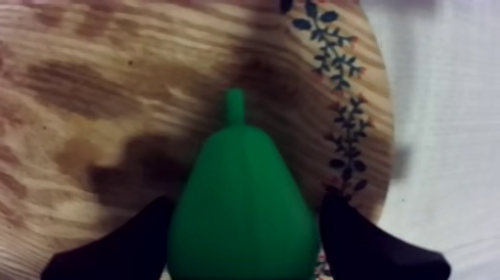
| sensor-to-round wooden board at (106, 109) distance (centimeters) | 11.3 |
